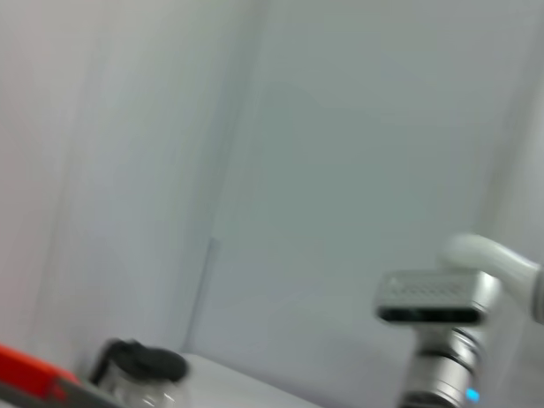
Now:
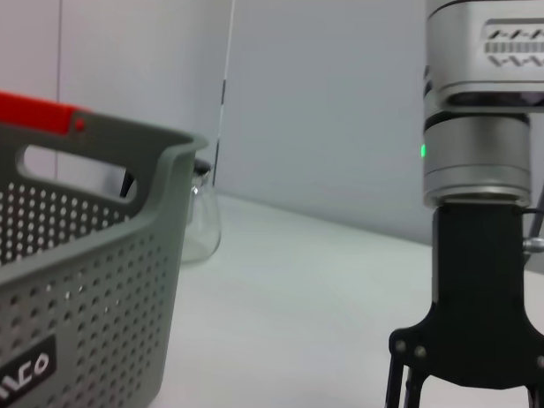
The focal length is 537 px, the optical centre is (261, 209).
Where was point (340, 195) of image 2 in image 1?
[312, 372]
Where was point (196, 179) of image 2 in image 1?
[170, 386]
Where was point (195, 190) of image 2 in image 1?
[166, 396]
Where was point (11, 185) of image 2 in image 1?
out of view
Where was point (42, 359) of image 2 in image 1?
out of view
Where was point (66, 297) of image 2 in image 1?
out of view
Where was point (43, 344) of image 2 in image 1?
out of view
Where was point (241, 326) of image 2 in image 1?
out of view
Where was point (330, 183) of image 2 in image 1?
[303, 358]
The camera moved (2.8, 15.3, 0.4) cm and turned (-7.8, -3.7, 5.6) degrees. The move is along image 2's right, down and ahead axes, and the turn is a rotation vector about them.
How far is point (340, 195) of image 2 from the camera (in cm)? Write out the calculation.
Match in image 1: (312, 372)
Lens distortion: small
Without the rotation = (312, 372) rotated by (7.8, 3.7, -5.6) degrees = (357, 289)
Parallax in y = 289 - 195 = 94 px
Pixels from centre = 289 - 209 = 80 px
Depth = (focal length · move down - pixels from centre · move ahead) / parallax = (537 · 15.3 - 80 · 0.4) / 94 = (8216.1 - 32) / 94 = 8184.1 / 94 = 87.1 cm
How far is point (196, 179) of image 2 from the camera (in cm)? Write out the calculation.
Match in image 1: (170, 386)
Lens distortion: small
Without the rotation = (170, 386) rotated by (7.8, 3.7, -5.6) degrees = (221, 313)
Parallax in y = 313 - 179 = 134 px
Pixels from centre = 313 - 209 = 104 px
Depth = (focal length · move down - pixels from centre · move ahead) / parallax = (537 · 15.3 - 104 · 0.4) / 134 = (8216.1 - 41.6) / 134 = 8174.5 / 134 = 61.0 cm
